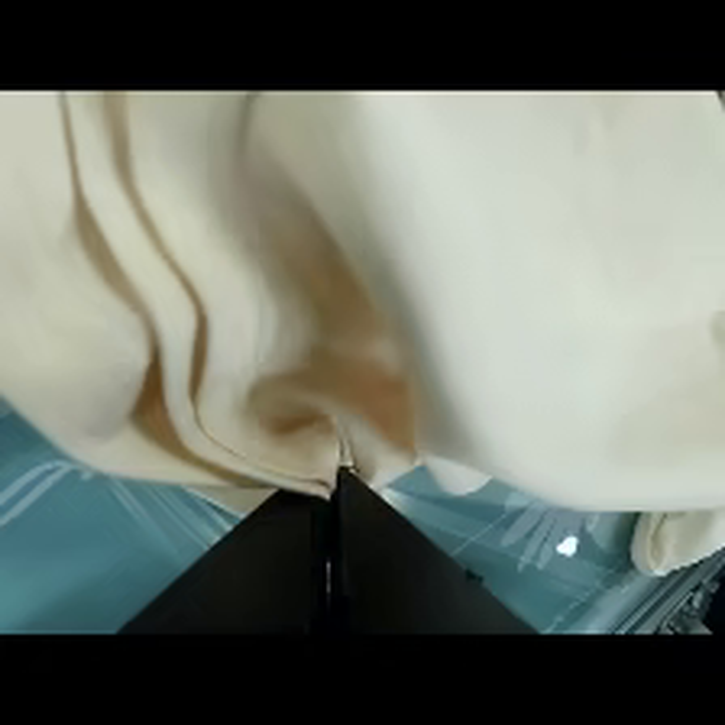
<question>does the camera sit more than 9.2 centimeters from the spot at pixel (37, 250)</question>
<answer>Yes.</answer>
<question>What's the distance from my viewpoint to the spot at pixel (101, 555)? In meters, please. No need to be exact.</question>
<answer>0.17 meters.</answer>
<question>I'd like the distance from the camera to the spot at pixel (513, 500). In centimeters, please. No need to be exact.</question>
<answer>30 centimeters.</answer>
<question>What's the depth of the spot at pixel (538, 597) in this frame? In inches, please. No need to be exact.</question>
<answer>14 inches.</answer>
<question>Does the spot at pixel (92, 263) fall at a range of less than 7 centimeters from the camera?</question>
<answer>No.</answer>
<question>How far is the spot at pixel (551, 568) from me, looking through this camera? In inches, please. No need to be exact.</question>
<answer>14 inches.</answer>
